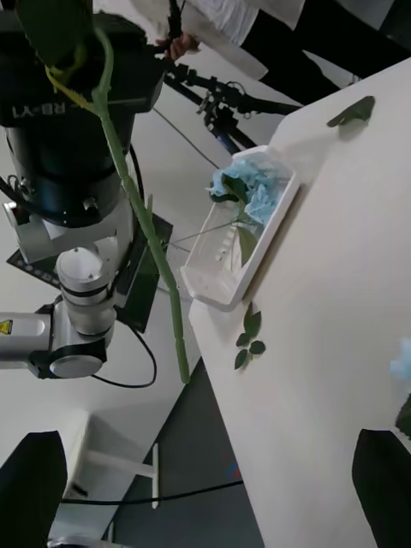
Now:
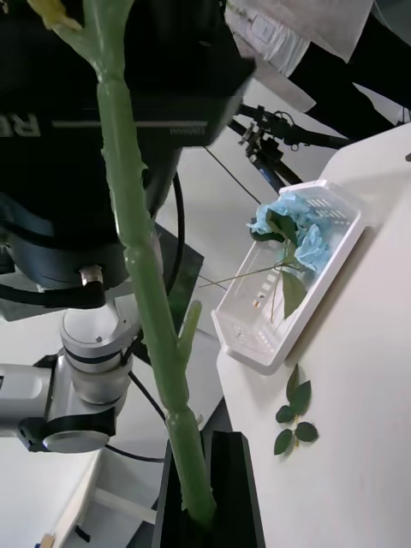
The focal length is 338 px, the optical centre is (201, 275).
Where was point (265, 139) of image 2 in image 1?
[220, 108]
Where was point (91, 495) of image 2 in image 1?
[84, 455]
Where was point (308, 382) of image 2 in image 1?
[259, 312]
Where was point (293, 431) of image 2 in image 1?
[248, 349]
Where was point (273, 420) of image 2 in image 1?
[234, 346]
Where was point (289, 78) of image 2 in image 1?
[242, 46]
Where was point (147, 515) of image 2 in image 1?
[140, 469]
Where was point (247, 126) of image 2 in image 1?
[203, 96]
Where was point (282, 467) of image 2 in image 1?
[241, 377]
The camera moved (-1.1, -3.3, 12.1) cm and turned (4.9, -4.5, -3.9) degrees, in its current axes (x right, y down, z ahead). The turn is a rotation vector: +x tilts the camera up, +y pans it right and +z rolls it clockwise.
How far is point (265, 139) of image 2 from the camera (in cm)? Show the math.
In image 1: (220, 108)
Lens distortion: small
With the camera's turn undone = (220, 108) rotated by (-4.9, 4.5, 3.9) degrees = (256, 144)
Parallax in x = 256 − 265 = -9 px, too small to triangulate
Depth by eye ≈ 116.5 cm
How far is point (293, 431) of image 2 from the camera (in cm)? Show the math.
In image 1: (248, 349)
Lens distortion: small
With the camera's turn undone = (248, 349) rotated by (-4.9, 4.5, 3.9) degrees = (270, 385)
Parallax in y = 385 − 431 = -46 px
Pixels from centre = 385 − 275 = 110 px
Depth = (focal length × move down − pixels from centre × move ahead) / parallax = (338 × (-3.3) − 110 × 12.1) / (-46) = (-1115.4 − 1331) / (-46) = -2446.4 / (-46) = 53.2 cm
